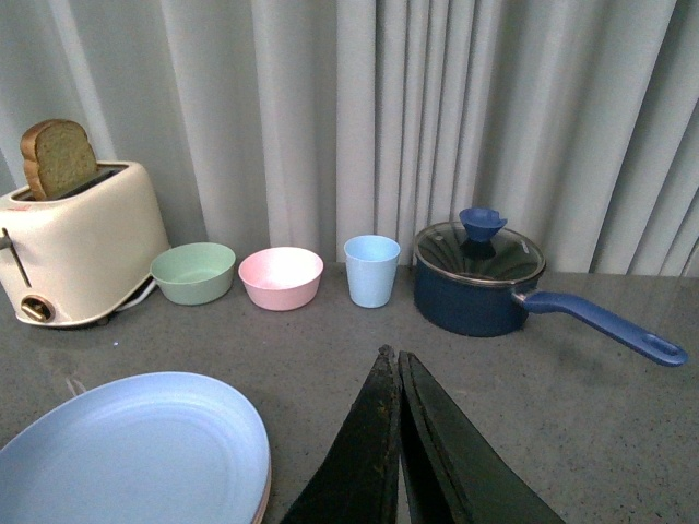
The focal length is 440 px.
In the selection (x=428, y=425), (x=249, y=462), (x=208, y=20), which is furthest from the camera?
(x=208, y=20)

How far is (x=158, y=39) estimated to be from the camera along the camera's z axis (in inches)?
22.67

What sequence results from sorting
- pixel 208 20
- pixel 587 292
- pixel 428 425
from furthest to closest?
pixel 587 292 → pixel 208 20 → pixel 428 425

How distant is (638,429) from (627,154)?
382mm

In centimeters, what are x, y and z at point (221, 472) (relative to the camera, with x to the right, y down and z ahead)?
(-10.9, 17.3, 36.5)

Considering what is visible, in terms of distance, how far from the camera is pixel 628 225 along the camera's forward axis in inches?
25.43

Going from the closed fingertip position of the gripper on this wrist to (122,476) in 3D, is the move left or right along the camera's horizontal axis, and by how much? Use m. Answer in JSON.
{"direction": "left", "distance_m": 0.198}

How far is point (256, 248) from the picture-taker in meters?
0.746

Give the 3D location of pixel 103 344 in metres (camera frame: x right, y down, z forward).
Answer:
(-0.303, 0.095, 0.530)

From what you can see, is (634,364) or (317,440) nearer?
(317,440)

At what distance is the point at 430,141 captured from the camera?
1.955ft

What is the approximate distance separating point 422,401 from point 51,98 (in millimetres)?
748

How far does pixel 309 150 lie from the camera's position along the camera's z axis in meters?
0.626

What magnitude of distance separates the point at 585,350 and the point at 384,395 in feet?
1.745

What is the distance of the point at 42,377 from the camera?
482mm

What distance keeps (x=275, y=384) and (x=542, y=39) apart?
20.58 inches

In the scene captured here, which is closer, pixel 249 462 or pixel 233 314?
pixel 249 462

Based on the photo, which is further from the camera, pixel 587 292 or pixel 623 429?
pixel 587 292

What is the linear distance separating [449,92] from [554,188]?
0.230 m

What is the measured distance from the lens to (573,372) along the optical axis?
0.493m

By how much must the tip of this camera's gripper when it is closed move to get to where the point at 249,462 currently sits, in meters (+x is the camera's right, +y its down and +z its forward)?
(-0.092, 0.142, 0.265)

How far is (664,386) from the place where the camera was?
1.557 ft

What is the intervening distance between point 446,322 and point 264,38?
41.8 centimetres

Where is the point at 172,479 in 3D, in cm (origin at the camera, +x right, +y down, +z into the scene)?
(-14.8, 17.7, 35.8)

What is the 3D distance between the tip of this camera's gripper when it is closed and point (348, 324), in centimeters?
46.9

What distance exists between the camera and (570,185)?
0.642m

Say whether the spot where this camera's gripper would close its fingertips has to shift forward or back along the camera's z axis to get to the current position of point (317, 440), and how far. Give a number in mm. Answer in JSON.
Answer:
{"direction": "forward", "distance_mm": 311}
